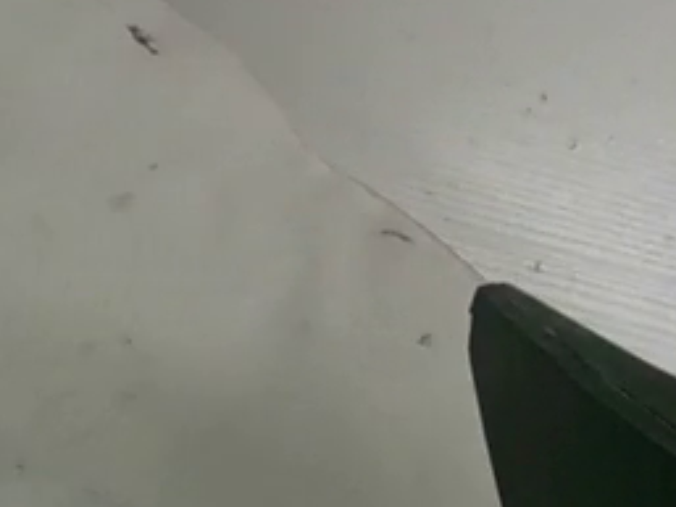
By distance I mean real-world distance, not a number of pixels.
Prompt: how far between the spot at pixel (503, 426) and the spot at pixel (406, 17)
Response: 9.9 inches.

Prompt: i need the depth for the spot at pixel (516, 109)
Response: 14.2 inches.

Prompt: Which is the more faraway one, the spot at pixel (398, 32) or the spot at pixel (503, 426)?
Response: The spot at pixel (398, 32).

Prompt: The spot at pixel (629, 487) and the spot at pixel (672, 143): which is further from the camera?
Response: The spot at pixel (672, 143).

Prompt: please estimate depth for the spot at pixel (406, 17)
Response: 14.5 inches.

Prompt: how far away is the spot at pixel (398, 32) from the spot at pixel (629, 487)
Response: 11.2 inches.

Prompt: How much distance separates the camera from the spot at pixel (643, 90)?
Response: 14.2 inches.

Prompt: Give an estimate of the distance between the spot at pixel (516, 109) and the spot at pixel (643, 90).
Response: 1.6 inches.

